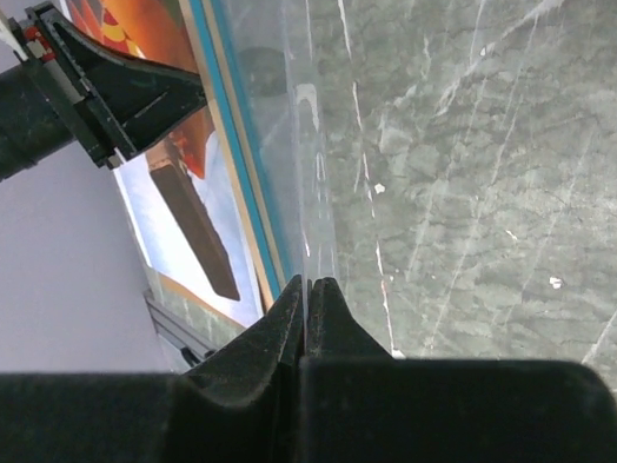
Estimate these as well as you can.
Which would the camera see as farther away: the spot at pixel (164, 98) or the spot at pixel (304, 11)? spot at pixel (164, 98)
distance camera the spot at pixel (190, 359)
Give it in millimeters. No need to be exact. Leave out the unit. 713
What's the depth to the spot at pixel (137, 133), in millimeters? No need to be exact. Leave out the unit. 360
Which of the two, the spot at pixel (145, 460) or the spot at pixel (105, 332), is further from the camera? spot at pixel (105, 332)
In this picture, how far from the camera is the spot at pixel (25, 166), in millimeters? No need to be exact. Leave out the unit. 337
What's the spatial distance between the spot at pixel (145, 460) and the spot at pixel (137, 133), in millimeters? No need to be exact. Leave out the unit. 357
